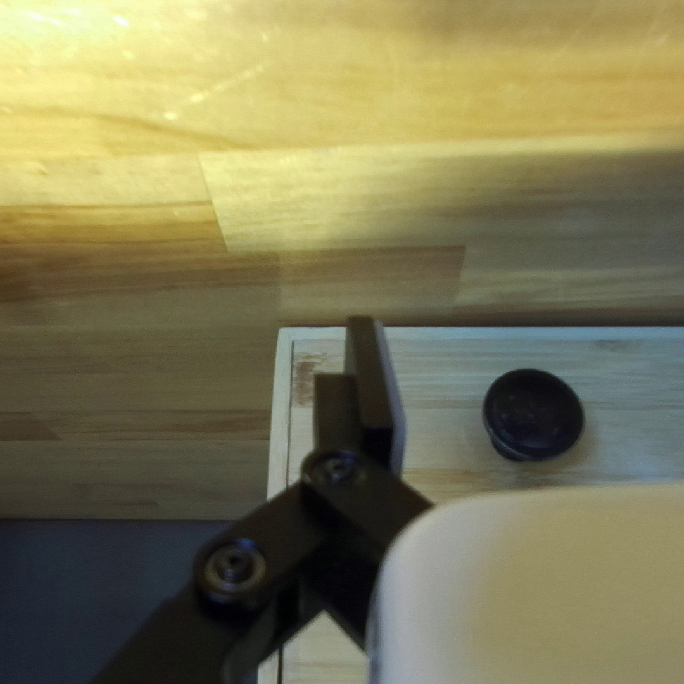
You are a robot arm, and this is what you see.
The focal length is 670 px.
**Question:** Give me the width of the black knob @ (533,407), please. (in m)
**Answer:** ~0.031 m

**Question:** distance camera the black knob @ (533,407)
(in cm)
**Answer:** ~21.3 cm

